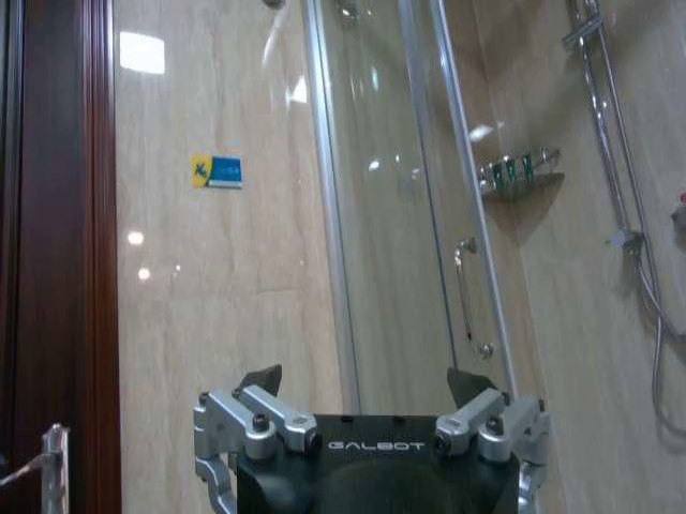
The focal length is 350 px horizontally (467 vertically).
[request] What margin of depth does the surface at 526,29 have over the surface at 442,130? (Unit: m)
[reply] About 0.651 metres
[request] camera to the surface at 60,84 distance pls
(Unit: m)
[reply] About 0.854 metres
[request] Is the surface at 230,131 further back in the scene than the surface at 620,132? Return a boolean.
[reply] False
